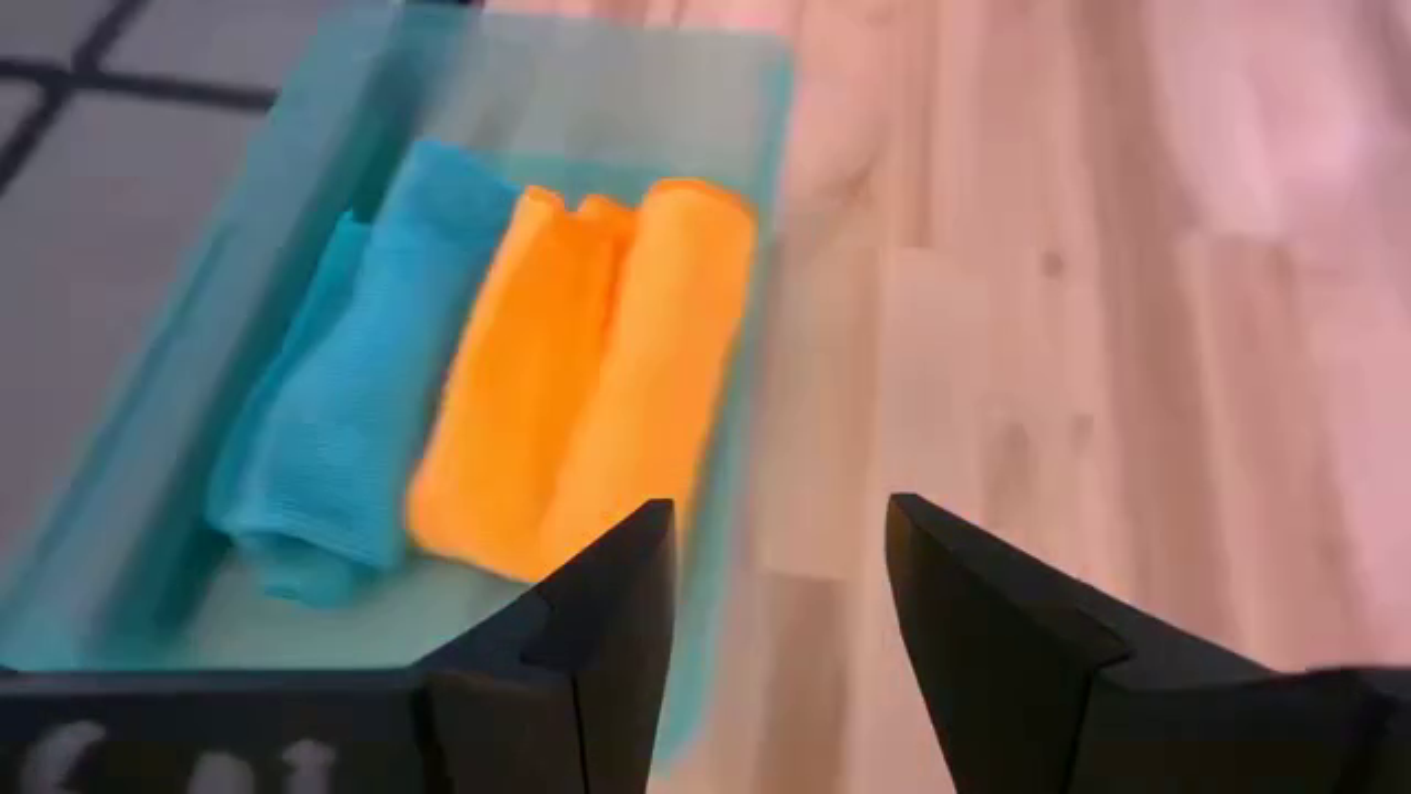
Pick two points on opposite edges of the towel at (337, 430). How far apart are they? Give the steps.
Physical size ≈ 17.2 cm
Opposite edges: (284, 596), (430, 142)
Apparent size = √((430 - 284)² + (596 - 142)²) = 477 px
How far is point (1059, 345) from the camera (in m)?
0.283
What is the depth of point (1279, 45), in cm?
35.1
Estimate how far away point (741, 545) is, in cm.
25.1
